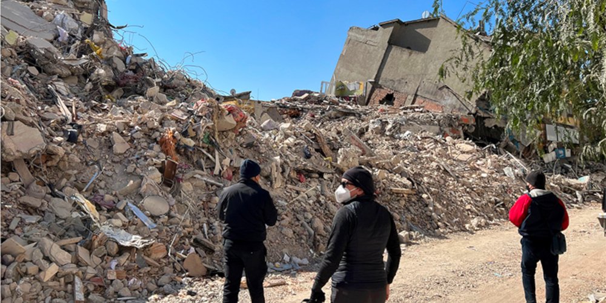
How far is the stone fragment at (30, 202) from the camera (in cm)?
532.8
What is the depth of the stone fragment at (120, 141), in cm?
676.6
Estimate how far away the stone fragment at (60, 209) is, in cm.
546.1
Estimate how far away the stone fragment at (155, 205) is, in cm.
609.8
